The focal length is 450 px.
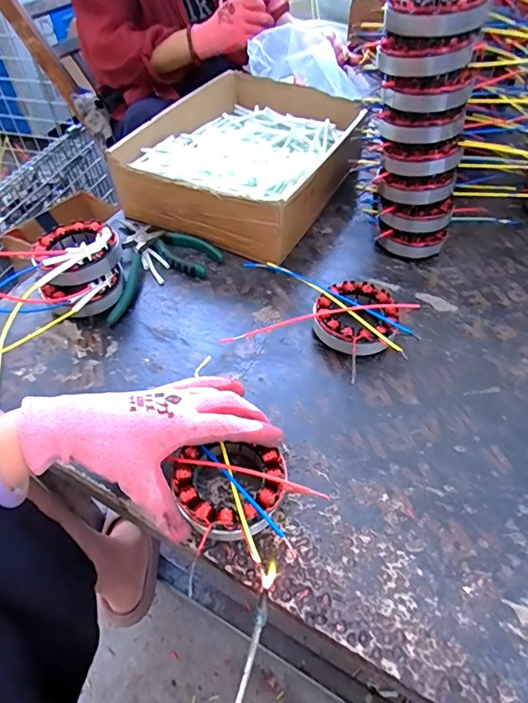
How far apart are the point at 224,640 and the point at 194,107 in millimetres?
853

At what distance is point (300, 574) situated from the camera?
326mm

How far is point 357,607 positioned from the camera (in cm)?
31.1

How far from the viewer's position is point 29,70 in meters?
1.133

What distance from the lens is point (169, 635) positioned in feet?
2.565

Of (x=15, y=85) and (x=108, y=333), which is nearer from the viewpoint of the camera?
(x=108, y=333)

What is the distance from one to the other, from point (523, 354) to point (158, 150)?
49.5 cm

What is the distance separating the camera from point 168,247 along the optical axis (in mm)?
564

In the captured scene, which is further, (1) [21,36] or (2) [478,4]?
(1) [21,36]

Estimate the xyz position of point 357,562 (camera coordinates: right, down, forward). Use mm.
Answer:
(69, 156, 331)

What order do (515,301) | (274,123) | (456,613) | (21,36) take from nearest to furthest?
(456,613) → (515,301) → (274,123) → (21,36)

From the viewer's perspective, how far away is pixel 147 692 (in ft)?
2.408

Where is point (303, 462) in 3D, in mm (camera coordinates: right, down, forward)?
(33, 95, 383)

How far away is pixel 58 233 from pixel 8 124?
109.8 cm

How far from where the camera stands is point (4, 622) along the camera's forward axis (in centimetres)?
34.4

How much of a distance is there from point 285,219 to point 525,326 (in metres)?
0.287

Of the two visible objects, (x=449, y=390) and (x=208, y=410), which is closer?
(x=208, y=410)

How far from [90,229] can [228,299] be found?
0.548 ft

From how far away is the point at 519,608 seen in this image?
311 mm

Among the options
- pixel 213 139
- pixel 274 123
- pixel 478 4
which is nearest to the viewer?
pixel 478 4

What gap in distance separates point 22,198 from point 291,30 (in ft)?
2.603

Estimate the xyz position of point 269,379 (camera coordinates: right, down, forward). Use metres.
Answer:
(0.005, 0.027, 0.441)

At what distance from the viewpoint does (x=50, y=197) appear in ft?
3.888
